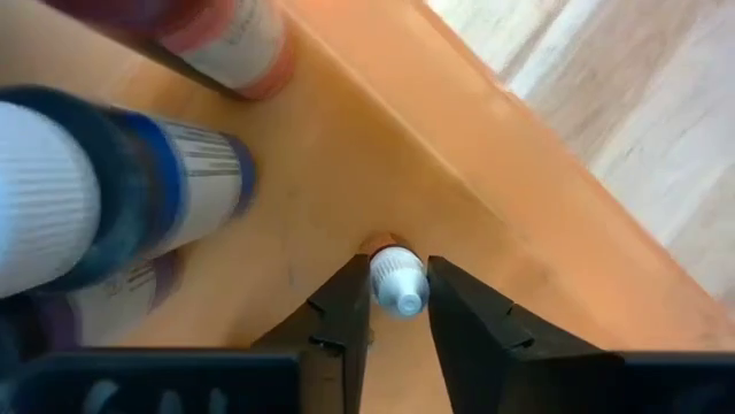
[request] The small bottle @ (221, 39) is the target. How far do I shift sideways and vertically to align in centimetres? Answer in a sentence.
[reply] To point right at the small bottle @ (221, 39), I need to shift 4.3 cm left and 6.3 cm up.
